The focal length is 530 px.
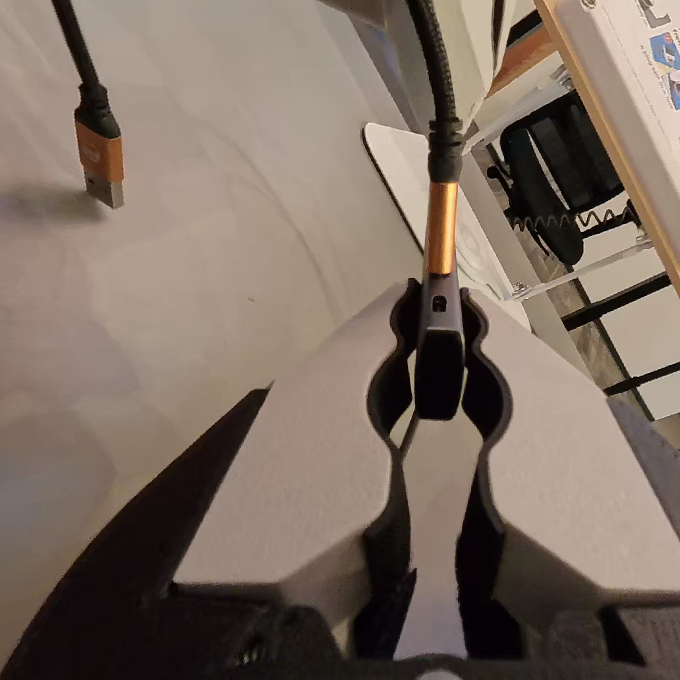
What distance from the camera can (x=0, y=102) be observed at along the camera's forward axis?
0.195 meters

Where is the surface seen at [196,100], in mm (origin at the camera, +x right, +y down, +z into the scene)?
(-65, -116, 274)

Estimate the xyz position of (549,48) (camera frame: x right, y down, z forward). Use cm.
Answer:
(102.3, -140.7, 241.3)

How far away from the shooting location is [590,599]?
0.191 feet

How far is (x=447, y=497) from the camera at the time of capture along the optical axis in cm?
29.0

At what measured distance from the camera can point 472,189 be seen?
593 mm

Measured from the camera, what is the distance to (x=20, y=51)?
0.210 metres

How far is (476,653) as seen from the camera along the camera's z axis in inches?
9.43

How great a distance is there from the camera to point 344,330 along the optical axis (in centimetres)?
11.2

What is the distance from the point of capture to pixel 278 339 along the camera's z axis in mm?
243

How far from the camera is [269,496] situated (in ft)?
0.254

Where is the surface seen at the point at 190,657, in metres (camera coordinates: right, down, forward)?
(-0.015, 0.034, 0.060)
